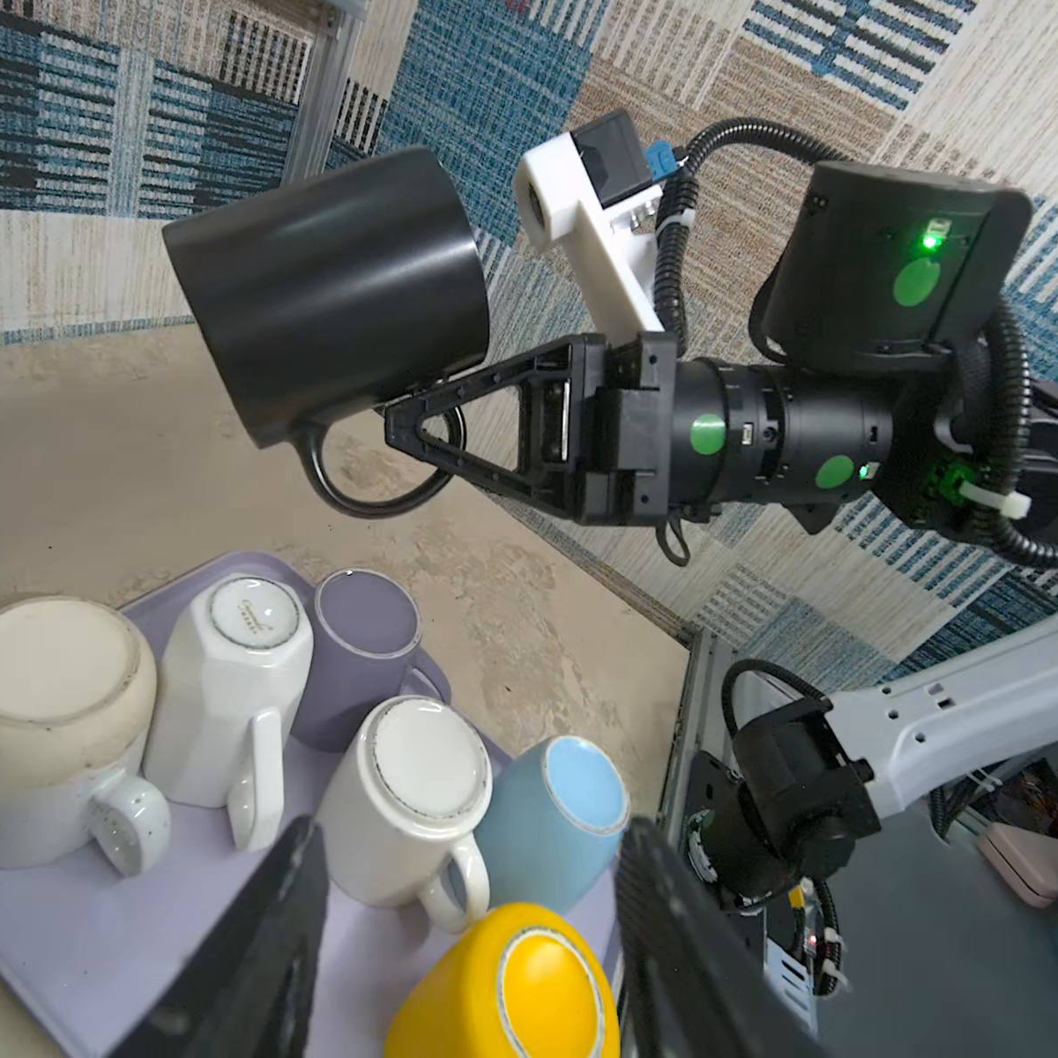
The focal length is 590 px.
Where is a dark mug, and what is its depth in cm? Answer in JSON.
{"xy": [331, 280], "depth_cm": 19.7}
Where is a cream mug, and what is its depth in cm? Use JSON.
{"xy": [38, 707], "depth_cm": 25.1}
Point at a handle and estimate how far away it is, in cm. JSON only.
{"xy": [256, 784], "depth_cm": 30.7}
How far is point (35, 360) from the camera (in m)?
0.560
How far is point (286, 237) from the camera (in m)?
0.197
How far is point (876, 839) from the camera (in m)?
0.584
